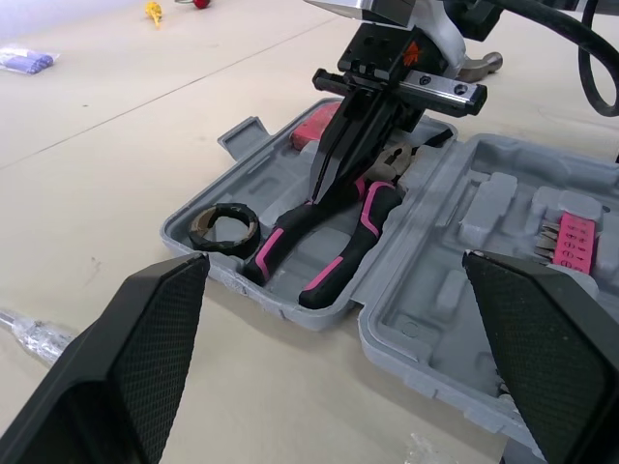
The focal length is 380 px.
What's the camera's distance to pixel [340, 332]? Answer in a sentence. Measured from the camera, pixel [340, 332] is 6.8 in away.
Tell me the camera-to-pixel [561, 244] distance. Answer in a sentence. Along the camera's viewing axis, pixel [561, 244] is 7.7 in out.
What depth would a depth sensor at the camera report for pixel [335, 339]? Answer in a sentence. Measured from the camera, pixel [335, 339] is 6.7 in away.
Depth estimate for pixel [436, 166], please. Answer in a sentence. Pixel [436, 166] sits 9.7 in from the camera.
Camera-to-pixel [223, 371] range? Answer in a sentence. The z-distance from the camera to pixel [223, 371] is 6.5 in.
